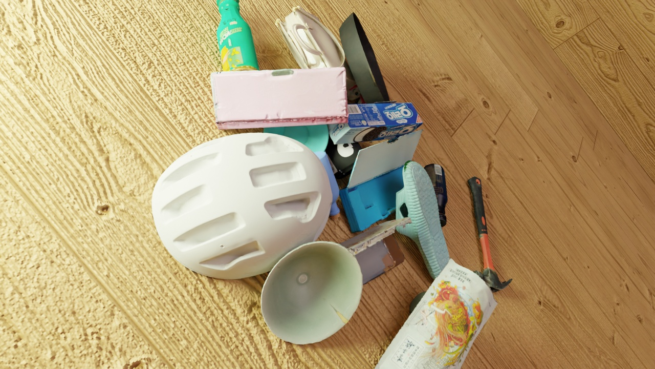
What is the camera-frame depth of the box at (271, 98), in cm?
81.0
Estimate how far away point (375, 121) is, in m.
0.91
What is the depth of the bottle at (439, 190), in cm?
110.9
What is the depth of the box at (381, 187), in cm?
98.3
